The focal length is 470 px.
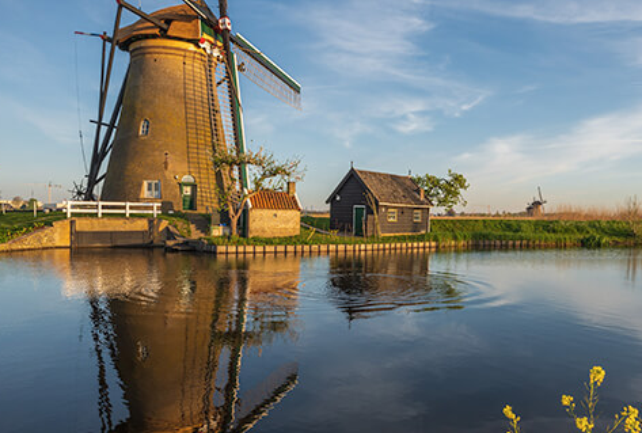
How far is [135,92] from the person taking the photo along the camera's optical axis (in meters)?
31.2

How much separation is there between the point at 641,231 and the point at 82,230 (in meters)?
46.0

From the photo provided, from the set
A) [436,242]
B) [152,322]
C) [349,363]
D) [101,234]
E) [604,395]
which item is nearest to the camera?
[604,395]

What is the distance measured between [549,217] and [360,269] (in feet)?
124

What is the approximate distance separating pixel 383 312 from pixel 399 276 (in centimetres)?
714

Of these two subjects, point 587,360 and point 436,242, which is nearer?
point 587,360

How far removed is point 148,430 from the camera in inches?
237

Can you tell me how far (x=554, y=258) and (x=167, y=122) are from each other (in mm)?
25879

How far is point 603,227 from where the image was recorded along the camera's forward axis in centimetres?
4434

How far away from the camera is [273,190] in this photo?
29927 mm

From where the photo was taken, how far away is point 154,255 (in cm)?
2531

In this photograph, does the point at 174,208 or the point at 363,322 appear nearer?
the point at 363,322

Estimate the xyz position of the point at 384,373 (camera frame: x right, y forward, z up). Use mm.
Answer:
(1123, 7963, -2698)

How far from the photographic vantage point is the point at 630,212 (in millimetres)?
46212

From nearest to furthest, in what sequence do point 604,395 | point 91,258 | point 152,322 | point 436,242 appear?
point 604,395, point 152,322, point 91,258, point 436,242

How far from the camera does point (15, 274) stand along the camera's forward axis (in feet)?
60.0

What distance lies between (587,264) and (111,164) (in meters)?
29.8

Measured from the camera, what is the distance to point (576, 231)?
141ft

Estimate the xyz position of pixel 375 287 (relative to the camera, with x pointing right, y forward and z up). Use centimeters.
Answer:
(201, 1665, -254)

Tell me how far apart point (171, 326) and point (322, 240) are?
1948 centimetres

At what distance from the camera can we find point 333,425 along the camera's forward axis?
6.11 m

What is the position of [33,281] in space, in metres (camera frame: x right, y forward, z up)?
(-9.68, 16.82, -2.22)

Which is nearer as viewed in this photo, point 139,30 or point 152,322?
point 152,322
